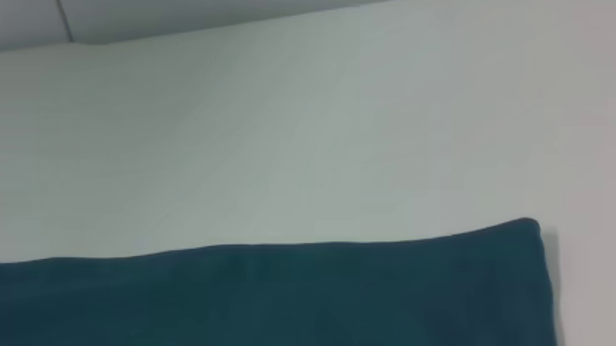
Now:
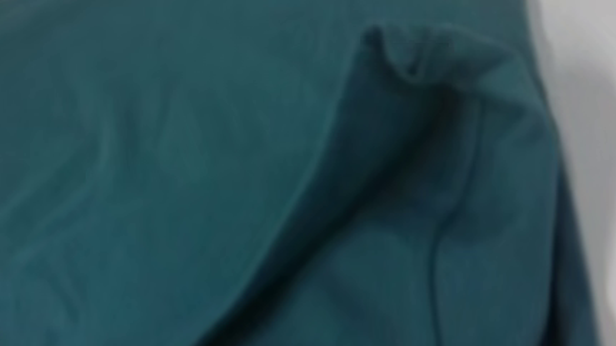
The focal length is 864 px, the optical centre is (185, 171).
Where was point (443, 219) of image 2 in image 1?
out of view
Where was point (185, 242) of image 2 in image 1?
out of view
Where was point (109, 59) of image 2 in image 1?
out of view
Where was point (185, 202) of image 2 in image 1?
out of view
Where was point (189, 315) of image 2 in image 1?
out of view
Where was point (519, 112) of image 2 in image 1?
out of view
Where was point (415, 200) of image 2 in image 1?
out of view
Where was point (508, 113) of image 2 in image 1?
out of view
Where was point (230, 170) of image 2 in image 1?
out of view
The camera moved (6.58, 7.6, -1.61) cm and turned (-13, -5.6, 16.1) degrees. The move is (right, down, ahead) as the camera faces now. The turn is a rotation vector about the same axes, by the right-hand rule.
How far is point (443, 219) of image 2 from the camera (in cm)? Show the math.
In image 1: out of view, so can't triangulate
Depth by eye ≈ 27.9 cm
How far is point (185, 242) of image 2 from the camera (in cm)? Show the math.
In image 1: out of view, so can't triangulate
Depth by eye ≈ 33.3 cm
